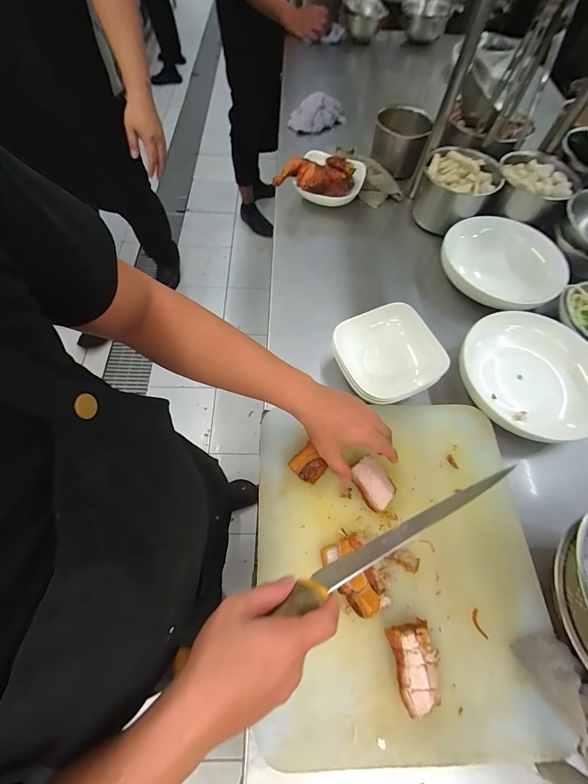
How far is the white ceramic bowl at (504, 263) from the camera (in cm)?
66.8
